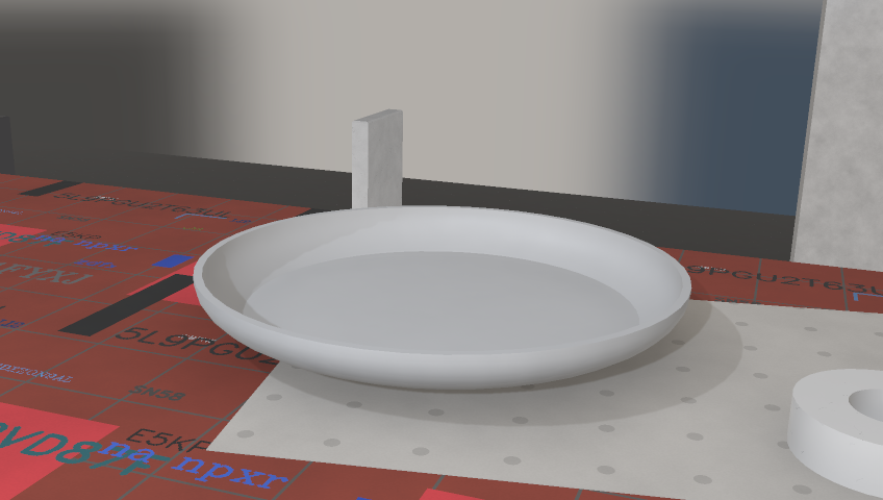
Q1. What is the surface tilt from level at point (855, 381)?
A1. ~0°

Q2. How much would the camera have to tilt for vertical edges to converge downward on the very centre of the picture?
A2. ~74°

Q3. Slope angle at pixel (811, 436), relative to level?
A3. ~90°

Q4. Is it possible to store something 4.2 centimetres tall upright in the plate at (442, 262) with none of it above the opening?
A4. No

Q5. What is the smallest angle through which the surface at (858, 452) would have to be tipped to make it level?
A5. ~90°

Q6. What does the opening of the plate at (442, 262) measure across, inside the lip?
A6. ~23.0 centimetres

